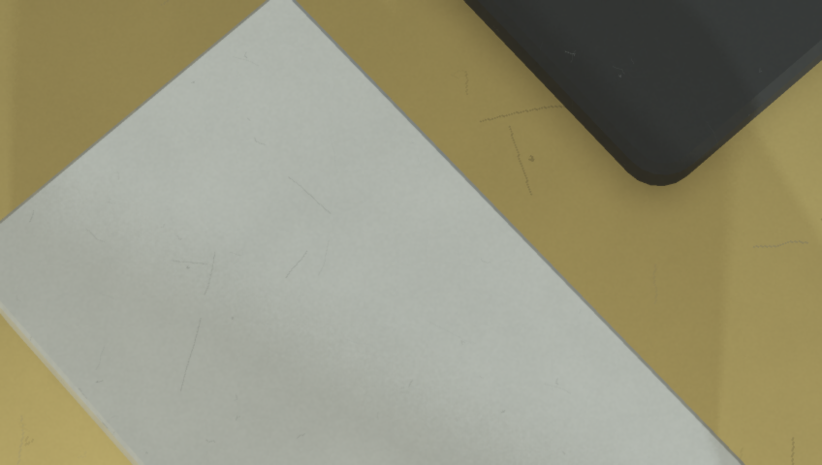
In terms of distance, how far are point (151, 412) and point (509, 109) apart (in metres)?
0.120

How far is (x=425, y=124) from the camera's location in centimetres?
45.5

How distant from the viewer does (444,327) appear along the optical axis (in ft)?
1.264

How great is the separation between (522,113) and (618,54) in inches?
1.01

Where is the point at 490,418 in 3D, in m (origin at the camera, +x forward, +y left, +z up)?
(0.380, -0.015, -0.035)

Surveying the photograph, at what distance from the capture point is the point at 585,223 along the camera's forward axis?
1.470ft

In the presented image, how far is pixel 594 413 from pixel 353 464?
0.152 feet

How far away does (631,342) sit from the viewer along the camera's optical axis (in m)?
0.440

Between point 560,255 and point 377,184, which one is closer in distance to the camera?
point 377,184

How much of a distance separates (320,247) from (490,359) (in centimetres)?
3.9

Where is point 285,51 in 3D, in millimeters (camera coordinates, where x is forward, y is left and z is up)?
(402, 25, 36)

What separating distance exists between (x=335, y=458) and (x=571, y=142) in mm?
110

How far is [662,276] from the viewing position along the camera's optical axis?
444 millimetres

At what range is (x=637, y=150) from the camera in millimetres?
440

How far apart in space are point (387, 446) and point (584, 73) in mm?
109

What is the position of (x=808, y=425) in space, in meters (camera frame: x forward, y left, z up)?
(0.435, -0.085, -0.042)

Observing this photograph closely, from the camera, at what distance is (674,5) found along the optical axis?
17.71 inches

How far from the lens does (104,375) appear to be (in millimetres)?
383

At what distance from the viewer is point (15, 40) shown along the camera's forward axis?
46.0 cm

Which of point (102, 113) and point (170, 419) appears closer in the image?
point (170, 419)

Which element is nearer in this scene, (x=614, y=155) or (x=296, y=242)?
(x=296, y=242)
